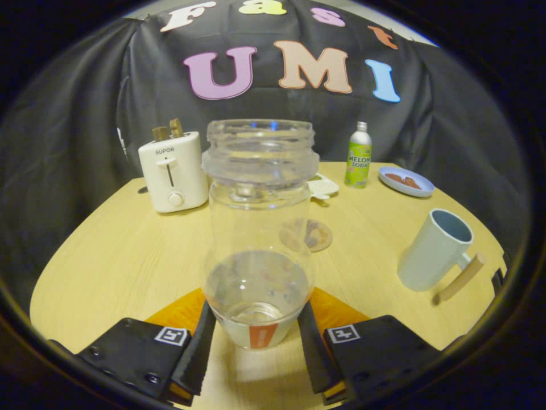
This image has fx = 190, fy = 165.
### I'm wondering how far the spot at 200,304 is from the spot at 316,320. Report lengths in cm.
Approximately 7.4 centimeters

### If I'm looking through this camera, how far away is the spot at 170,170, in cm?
Approximately 30.2 centimeters

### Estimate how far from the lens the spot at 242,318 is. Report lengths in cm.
Approximately 8.2 centimeters

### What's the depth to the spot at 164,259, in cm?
Approximately 23.9 centimeters

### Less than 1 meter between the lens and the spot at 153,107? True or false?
True

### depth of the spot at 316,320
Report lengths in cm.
Approximately 8.4 centimeters

